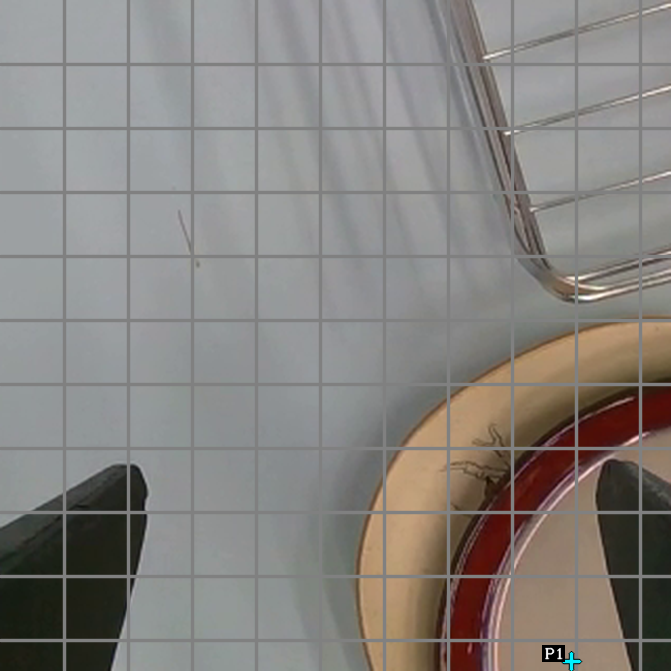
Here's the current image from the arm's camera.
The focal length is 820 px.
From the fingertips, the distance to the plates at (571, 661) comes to 7.1 inches.
